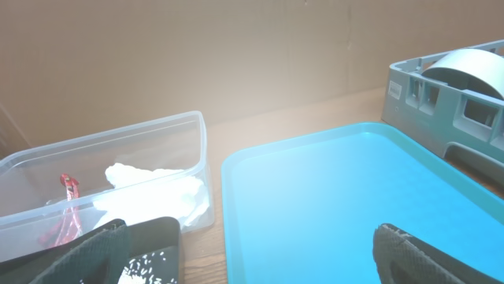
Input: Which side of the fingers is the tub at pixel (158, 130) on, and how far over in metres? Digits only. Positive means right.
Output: -0.158
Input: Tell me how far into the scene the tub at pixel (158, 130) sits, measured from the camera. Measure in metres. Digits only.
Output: 0.429
